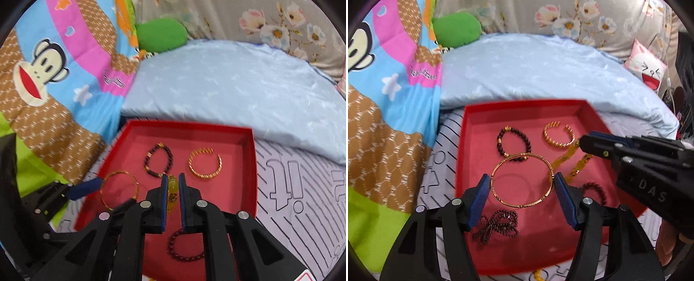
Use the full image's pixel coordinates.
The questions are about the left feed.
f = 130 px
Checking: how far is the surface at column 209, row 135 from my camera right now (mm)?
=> About 241 mm from the camera.
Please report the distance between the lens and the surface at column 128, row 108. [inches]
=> 13.0 in or so.
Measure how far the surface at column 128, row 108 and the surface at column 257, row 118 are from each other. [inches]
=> Around 12.1 in.
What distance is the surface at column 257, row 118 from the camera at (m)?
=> Depth: 0.228 m.
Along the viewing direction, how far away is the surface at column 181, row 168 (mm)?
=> Approximately 234 mm.
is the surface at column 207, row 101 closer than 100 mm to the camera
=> No
